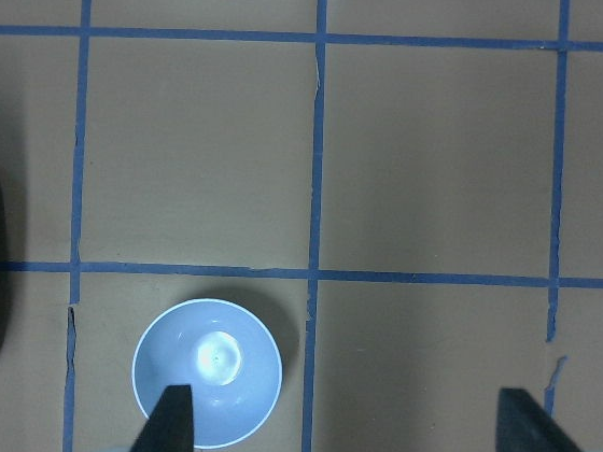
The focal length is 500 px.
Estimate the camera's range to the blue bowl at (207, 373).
497 millimeters

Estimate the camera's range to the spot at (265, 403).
464 millimeters

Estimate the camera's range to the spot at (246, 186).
508 millimeters

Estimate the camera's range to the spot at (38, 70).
510 millimeters

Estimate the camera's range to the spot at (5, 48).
511 millimeters

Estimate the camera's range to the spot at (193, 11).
511 millimeters

